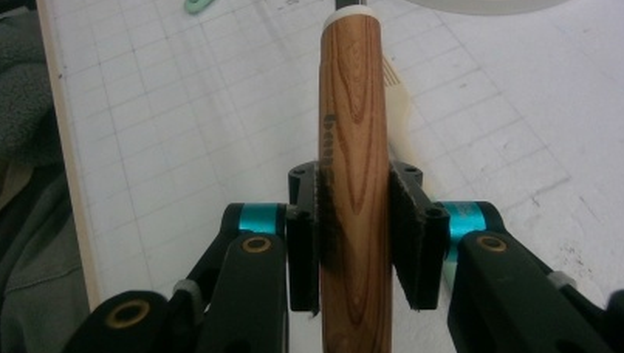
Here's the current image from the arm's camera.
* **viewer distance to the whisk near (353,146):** 8 centimetres
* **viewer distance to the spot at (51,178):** 31 centimetres
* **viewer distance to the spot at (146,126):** 20 centimetres
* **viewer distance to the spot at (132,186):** 19 centimetres
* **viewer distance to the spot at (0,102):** 25 centimetres
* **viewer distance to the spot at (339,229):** 8 centimetres
